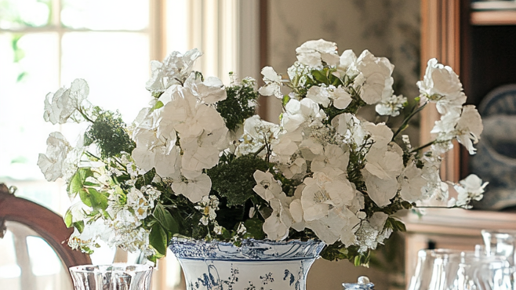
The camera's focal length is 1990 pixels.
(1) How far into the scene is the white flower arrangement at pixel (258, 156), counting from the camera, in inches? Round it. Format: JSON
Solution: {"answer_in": 68}
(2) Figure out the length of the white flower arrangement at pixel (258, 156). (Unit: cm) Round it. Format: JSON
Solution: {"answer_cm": 37}
